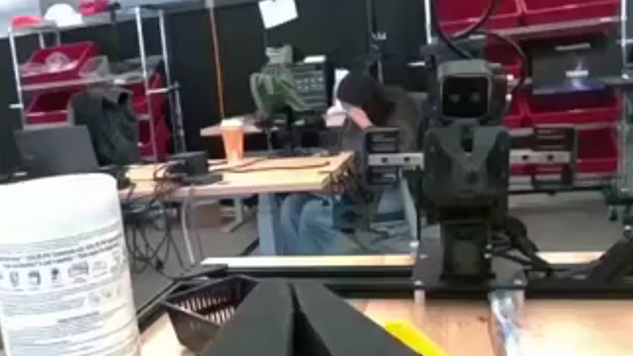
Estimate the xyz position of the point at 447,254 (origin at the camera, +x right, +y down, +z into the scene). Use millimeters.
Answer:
(151, 91, 774)

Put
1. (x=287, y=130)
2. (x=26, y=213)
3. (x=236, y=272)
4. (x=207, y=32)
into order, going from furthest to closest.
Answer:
1. (x=207, y=32)
2. (x=287, y=130)
3. (x=236, y=272)
4. (x=26, y=213)

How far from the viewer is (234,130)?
2.646m

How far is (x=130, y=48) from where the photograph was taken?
433.9cm

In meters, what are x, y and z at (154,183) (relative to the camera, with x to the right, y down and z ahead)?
(-0.582, 0.021, 2.220)

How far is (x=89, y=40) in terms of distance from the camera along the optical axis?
4.296m

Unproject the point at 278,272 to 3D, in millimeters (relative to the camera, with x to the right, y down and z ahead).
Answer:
(-55, 128, 864)

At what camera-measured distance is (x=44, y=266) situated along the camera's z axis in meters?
0.429

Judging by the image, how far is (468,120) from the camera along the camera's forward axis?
631 millimetres

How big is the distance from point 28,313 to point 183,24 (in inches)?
159.47

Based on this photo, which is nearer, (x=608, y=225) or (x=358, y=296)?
(x=358, y=296)

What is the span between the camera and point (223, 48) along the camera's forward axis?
422.0cm

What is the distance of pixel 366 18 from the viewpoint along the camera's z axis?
160.71 inches

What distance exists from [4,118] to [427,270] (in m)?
4.285

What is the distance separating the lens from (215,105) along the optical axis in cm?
428.3

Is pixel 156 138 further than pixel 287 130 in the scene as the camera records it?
Yes

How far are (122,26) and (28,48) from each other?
28.21 inches

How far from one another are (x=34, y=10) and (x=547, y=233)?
3969 millimetres

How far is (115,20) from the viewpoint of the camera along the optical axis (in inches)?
170.03

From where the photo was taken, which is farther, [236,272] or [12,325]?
[236,272]

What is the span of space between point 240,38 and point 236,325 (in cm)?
424.5

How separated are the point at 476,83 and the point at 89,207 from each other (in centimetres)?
36.6

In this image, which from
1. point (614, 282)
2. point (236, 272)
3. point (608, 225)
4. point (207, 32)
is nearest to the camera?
point (614, 282)
